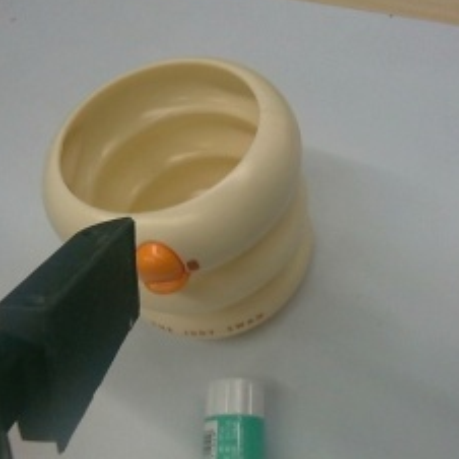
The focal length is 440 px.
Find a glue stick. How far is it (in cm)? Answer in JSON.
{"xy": [236, 392], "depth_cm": 18.0}
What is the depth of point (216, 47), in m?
0.35
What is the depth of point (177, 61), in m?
0.19
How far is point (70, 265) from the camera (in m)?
0.08
